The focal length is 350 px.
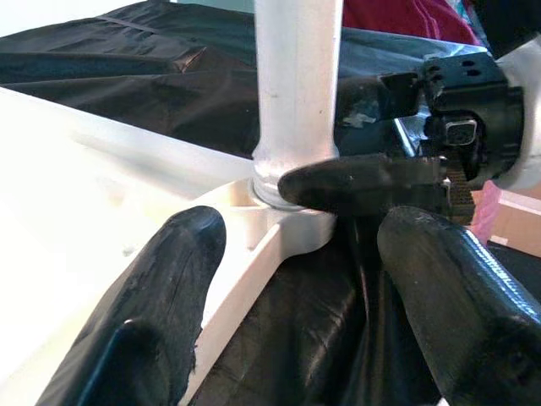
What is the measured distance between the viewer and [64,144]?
0.270 m

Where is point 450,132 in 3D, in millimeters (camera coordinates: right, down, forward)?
(74, -30, 144)

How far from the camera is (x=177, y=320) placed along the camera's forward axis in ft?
0.216

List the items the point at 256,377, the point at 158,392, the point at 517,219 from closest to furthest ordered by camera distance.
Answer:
the point at 158,392
the point at 256,377
the point at 517,219

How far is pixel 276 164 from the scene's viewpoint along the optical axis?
0.565 feet

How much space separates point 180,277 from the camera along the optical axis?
0.225ft

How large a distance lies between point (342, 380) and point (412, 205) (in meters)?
0.081

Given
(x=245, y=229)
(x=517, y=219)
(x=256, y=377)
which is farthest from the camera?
(x=517, y=219)

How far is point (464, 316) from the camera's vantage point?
2.48 inches

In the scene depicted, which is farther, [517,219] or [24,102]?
[517,219]

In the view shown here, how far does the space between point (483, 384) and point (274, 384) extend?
9.1 cm

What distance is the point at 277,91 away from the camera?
152 millimetres

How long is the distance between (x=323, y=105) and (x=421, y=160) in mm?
49

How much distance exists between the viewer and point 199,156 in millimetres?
223

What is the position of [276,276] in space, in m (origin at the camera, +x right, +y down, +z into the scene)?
(0.001, 0.038, 0.177)

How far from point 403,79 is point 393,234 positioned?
0.386ft

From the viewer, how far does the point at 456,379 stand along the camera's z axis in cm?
6.6

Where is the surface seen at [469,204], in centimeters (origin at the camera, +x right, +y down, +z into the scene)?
(8.0, 0.1, 13.9)

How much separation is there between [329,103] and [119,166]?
0.545 ft

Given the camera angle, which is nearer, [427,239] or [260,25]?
[427,239]

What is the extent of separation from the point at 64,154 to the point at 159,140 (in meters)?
0.087

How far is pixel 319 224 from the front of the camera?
17.9 centimetres
